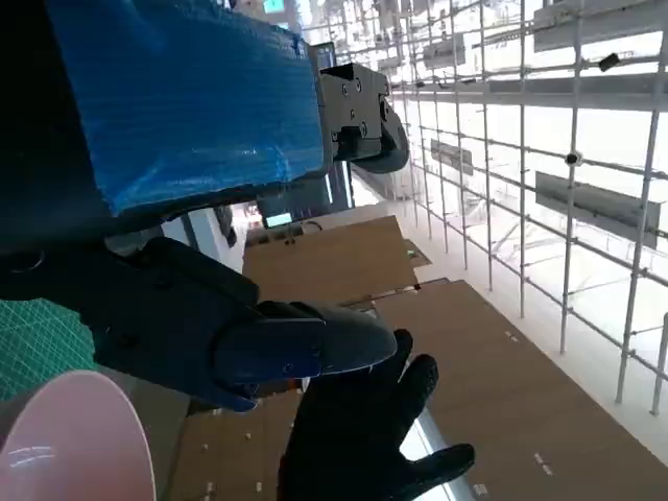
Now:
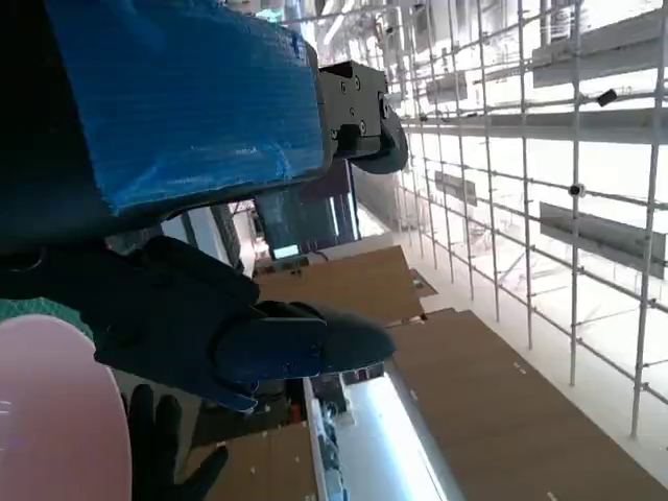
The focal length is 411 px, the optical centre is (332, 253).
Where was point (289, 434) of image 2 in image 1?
[284, 401]
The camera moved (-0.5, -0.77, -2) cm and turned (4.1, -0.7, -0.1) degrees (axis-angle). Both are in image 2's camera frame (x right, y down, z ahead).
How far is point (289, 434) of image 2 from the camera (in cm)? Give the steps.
Same point in image 1: (284, 401)
Lens distortion: small
Without the rotation = (284, 401) rotated by (-4.1, 0.7, 0.1) degrees = (287, 435)
Shift in x = 287 - 289 = -2 px, too small to triangulate
Depth by eye ≈ 252.7 cm
